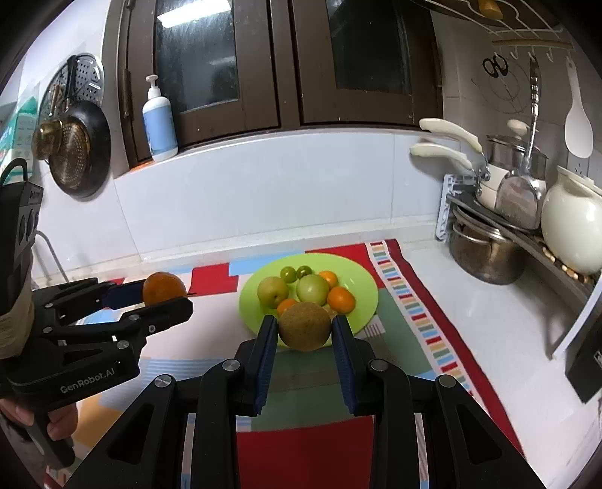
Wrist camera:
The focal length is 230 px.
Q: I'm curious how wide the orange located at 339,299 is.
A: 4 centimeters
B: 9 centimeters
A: A: 4 centimeters
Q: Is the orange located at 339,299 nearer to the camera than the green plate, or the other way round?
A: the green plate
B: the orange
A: B: the orange
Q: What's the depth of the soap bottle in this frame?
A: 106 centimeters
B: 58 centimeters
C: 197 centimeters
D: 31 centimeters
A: D: 31 centimeters
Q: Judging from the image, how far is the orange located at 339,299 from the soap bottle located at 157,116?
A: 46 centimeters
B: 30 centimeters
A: A: 46 centimeters
